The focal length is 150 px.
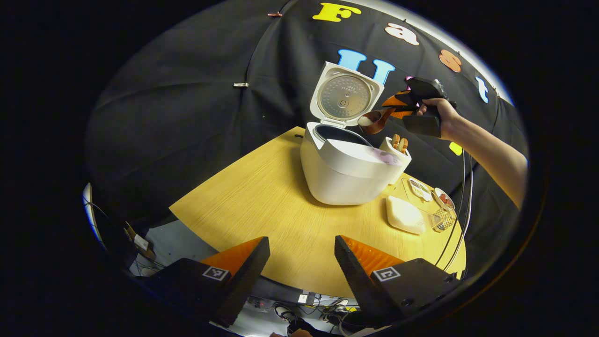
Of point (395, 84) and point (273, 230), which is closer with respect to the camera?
point (273, 230)

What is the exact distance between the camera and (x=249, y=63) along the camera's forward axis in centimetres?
61.0

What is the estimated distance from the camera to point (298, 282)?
20.0cm

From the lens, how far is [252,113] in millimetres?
812

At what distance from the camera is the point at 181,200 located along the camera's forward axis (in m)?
0.269

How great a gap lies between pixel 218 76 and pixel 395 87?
37.14 inches

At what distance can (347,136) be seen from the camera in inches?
20.26

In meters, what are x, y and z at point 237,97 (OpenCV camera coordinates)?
(-0.372, -0.497, 0.718)

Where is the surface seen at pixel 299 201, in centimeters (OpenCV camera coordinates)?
(-0.2, 8.7, 38.6)

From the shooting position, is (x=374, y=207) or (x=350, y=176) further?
(x=374, y=207)

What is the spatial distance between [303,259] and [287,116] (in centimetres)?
81.4

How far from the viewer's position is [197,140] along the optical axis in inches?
25.36

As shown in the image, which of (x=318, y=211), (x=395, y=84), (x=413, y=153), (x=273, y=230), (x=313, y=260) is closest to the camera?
(x=313, y=260)

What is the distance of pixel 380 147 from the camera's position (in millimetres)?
610

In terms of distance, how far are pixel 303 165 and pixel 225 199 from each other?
0.830 ft

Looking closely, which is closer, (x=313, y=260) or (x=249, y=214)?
(x=313, y=260)

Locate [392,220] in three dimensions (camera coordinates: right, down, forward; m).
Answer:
(0.278, 0.166, 0.370)

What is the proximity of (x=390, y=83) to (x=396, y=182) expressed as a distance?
2.011 ft

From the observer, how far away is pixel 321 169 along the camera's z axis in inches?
13.10

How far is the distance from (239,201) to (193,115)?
59.4 centimetres

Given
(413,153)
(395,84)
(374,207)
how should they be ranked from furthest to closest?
(413,153) → (395,84) → (374,207)

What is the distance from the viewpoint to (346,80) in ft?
1.282

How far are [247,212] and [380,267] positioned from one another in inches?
11.59
